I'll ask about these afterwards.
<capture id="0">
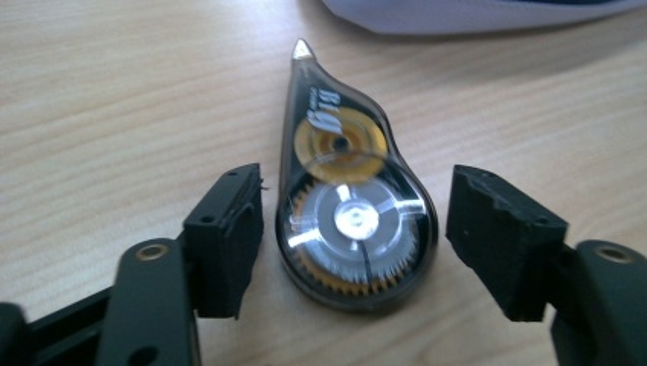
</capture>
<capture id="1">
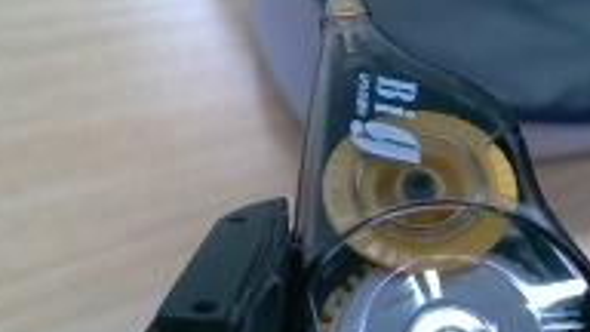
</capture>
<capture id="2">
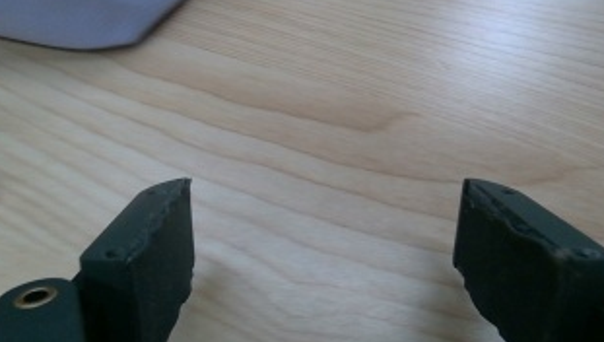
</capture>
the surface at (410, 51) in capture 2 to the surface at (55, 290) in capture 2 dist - 136 mm
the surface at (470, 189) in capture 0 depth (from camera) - 83 mm
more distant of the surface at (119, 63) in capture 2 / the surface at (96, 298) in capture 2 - the surface at (119, 63) in capture 2
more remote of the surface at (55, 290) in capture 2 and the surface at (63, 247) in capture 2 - the surface at (63, 247) in capture 2
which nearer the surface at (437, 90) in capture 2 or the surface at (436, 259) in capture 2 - the surface at (436, 259) in capture 2
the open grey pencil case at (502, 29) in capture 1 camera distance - 213 mm
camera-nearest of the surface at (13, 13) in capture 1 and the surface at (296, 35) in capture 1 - the surface at (296, 35) in capture 1
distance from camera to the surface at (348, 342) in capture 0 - 97 mm
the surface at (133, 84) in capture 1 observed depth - 209 mm
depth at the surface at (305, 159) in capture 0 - 92 mm
